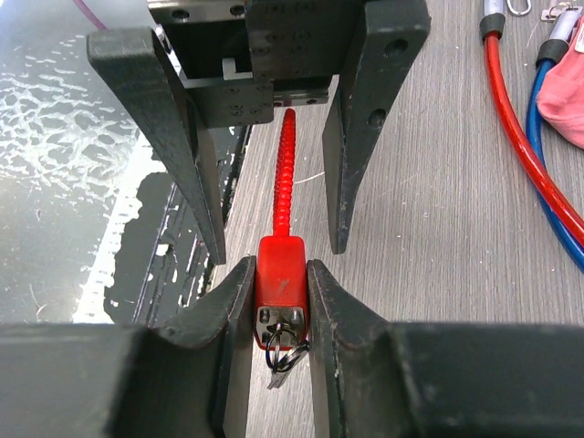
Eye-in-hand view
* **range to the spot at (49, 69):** 50 cm.
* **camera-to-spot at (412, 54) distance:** 12 cm.
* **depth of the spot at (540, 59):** 36 cm.
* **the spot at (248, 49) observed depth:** 15 cm.
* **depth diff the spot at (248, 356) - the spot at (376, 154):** -26 cm.
